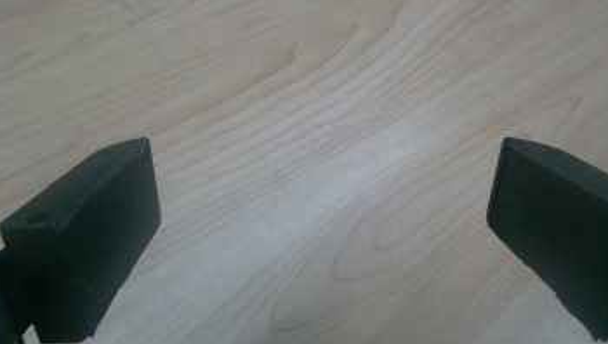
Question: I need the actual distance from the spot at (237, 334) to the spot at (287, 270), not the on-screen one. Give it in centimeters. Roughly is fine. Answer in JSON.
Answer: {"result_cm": 3}

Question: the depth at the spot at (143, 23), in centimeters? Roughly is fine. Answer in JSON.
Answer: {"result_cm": 25}

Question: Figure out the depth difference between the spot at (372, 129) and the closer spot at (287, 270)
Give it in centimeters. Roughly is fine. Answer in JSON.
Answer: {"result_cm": 5}

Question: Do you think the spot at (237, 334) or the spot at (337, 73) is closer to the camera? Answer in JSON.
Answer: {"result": "spot at (237, 334)"}

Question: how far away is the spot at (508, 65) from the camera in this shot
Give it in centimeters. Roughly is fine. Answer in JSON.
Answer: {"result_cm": 23}

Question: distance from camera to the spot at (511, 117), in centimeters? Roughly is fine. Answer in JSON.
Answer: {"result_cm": 20}

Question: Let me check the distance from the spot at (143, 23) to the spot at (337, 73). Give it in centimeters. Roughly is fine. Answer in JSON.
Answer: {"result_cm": 14}

